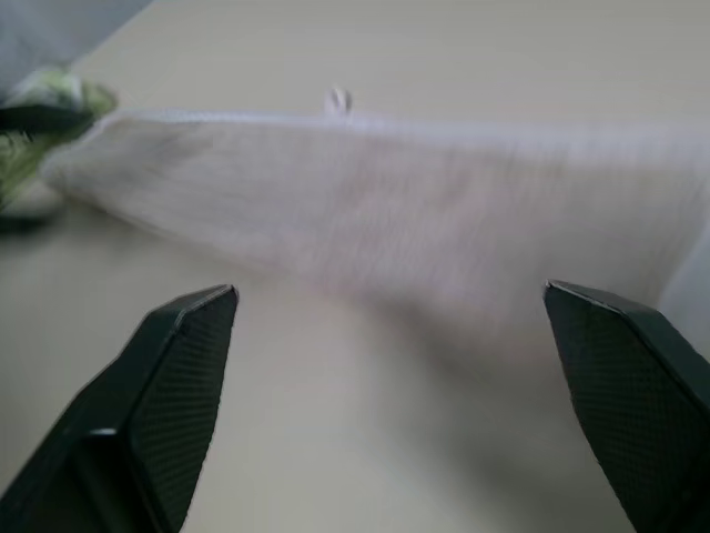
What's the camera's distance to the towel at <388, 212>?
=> 7.6 in
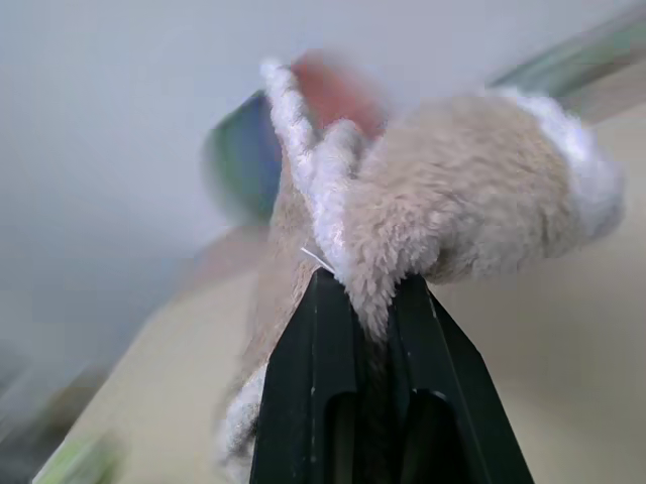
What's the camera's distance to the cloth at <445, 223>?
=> 2.9 in
